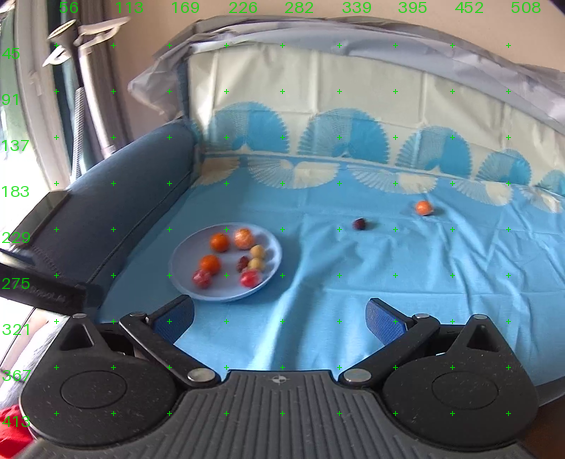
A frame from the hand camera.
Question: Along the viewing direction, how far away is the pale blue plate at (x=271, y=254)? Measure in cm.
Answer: Approximately 45 cm.

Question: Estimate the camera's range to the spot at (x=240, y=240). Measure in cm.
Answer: Approximately 46 cm.

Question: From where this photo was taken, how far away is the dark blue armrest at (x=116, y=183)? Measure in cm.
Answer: Approximately 46 cm.

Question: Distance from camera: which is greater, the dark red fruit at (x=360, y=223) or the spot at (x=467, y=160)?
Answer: The spot at (x=467, y=160).

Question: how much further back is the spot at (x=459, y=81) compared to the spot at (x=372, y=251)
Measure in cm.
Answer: Approximately 7 cm.

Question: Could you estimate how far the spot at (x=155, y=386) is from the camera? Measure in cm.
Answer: Approximately 5 cm.

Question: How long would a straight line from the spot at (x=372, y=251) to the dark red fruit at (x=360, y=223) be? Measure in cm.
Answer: Approximately 7 cm.

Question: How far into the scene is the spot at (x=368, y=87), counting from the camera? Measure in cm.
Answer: Approximately 61 cm.

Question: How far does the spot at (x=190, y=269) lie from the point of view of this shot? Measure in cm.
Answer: Approximately 43 cm.

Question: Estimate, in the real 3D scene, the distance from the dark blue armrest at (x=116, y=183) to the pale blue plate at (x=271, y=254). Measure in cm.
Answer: Approximately 35 cm.

